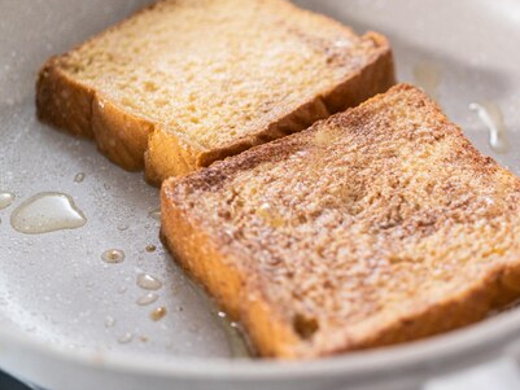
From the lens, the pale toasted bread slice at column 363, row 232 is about 47.4cm away.
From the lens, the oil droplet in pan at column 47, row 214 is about 51.3cm away.
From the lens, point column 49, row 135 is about 55.1cm away.
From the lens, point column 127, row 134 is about 52.8cm away.
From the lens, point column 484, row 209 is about 48.3cm away.
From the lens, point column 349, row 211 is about 48.5cm away.
